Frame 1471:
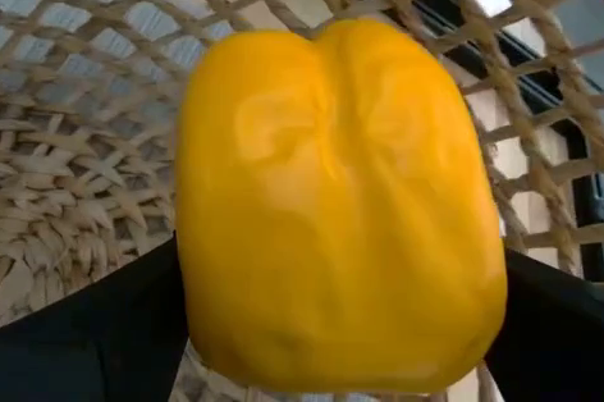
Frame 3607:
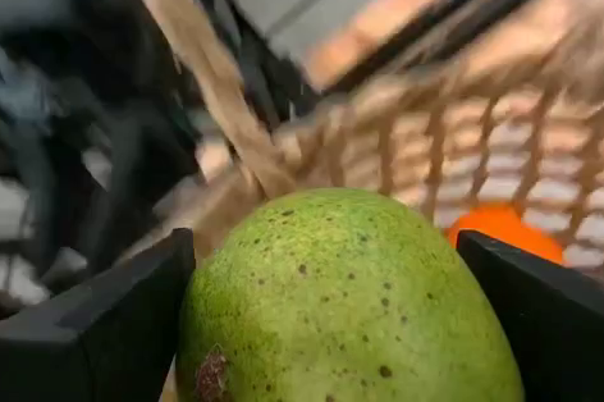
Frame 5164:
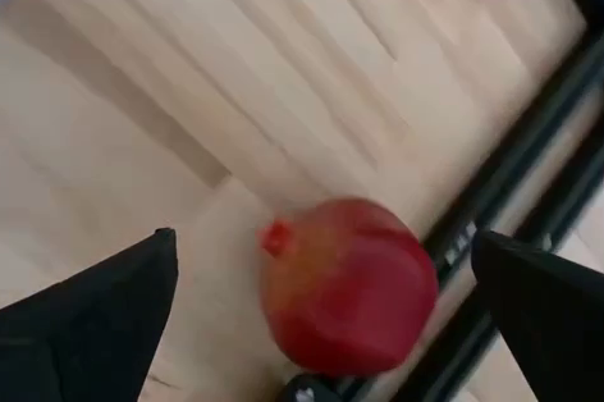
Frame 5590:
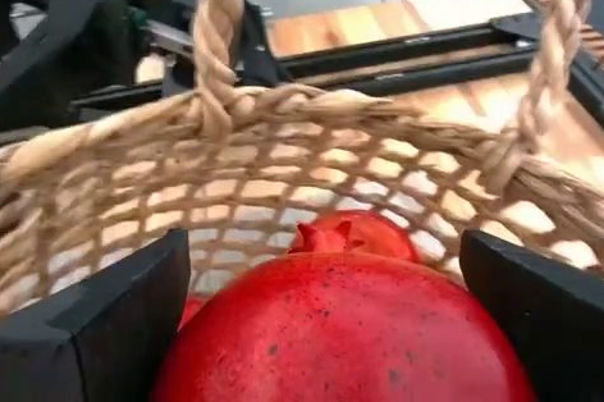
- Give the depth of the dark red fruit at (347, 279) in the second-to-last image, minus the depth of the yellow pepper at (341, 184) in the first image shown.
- 91 mm.
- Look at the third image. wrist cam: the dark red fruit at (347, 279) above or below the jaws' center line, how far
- Down: 42 mm.
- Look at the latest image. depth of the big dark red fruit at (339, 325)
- 70 mm.
